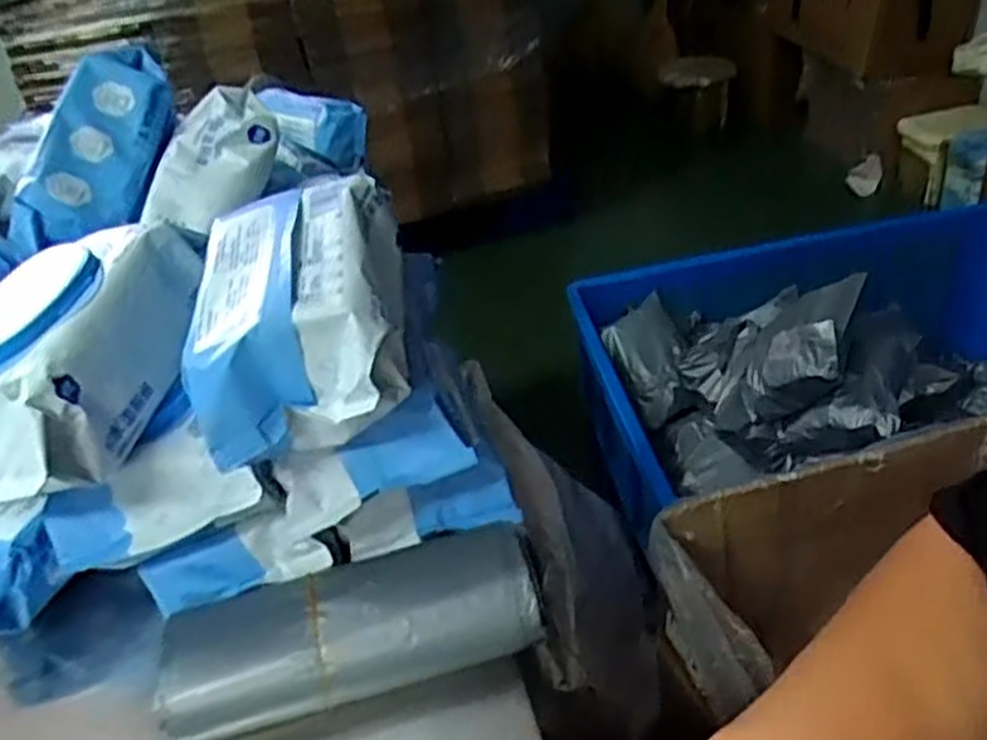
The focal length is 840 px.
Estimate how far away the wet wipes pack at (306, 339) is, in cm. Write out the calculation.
Opposite edges: (314, 180), (314, 449)
True span ≈ 15.1 cm
Span in pixels = 449 − 180 = 269 px
Depth = focal length × true span / span in pixels = 840 × 15.1 / 269 = 47.2 cm
